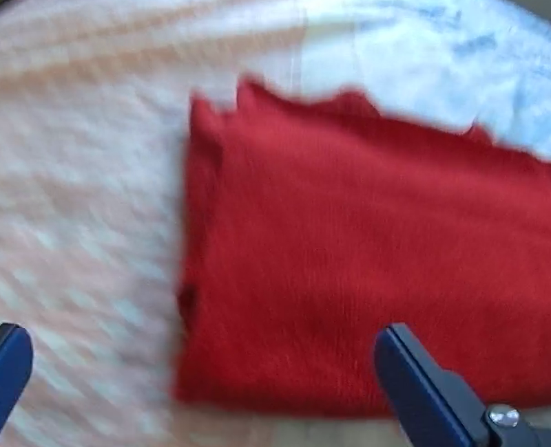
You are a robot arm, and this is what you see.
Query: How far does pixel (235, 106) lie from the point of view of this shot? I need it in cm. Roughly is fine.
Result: 31 cm
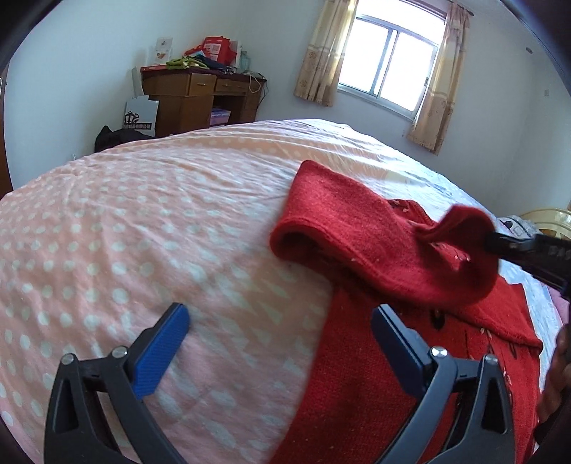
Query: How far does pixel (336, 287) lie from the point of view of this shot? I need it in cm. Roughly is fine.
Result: 13 cm
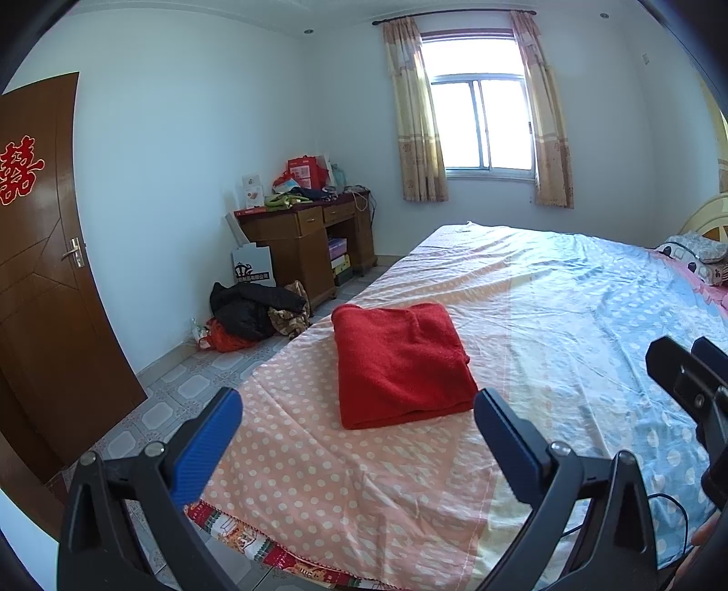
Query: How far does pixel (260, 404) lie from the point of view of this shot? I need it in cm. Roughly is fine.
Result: 35 cm
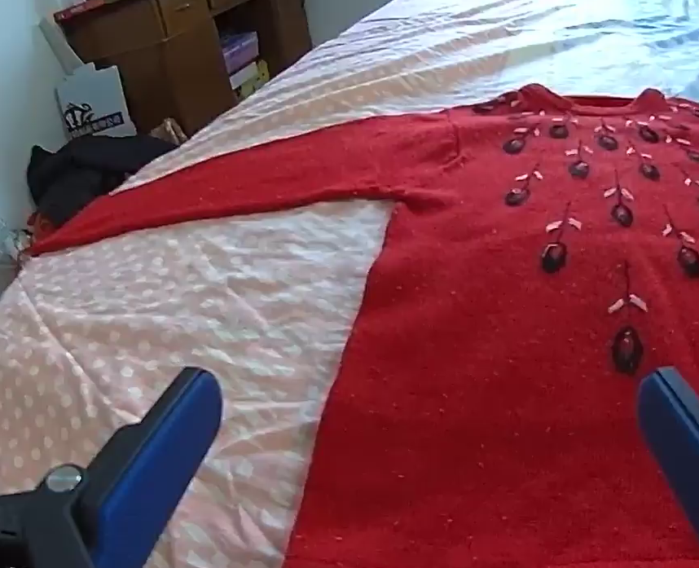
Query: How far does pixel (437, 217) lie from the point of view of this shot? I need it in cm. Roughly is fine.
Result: 34 cm
